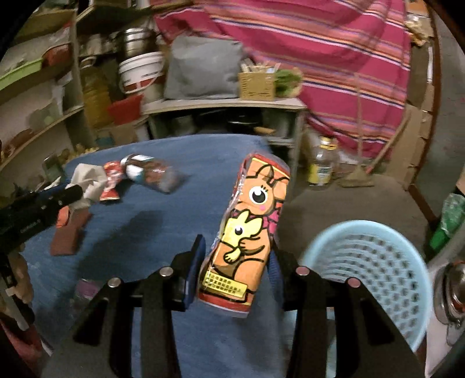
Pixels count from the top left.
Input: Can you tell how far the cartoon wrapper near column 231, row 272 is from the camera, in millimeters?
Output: 91
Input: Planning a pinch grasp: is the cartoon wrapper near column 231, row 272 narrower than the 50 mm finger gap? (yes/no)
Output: yes
